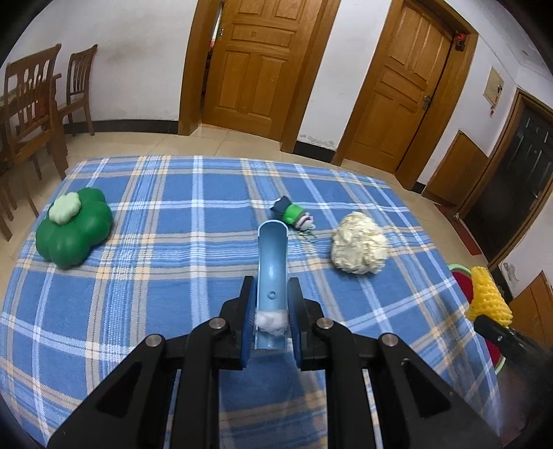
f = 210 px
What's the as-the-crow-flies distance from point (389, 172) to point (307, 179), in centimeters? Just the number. 220.9
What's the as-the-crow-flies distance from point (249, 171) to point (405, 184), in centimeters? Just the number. 218.1
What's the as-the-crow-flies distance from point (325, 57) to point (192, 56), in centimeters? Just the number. 95.4
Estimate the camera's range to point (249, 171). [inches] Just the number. 11.2
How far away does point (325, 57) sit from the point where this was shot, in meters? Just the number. 1.104
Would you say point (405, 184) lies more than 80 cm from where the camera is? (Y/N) Y
